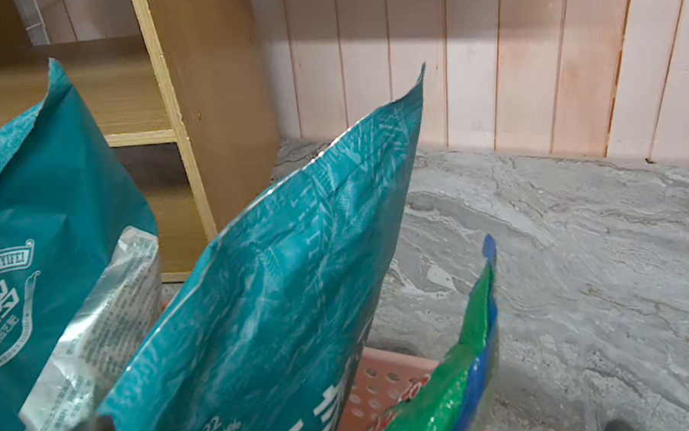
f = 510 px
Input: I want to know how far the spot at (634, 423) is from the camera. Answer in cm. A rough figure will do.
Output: 37 cm
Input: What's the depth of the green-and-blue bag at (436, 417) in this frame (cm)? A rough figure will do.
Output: 15 cm
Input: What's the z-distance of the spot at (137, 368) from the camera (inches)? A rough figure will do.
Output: 5 in
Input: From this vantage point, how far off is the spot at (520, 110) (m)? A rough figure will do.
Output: 0.63 m
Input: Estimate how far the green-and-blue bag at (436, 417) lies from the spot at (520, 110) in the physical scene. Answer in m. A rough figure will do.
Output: 0.55 m
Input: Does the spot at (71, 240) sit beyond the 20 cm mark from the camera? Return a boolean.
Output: true
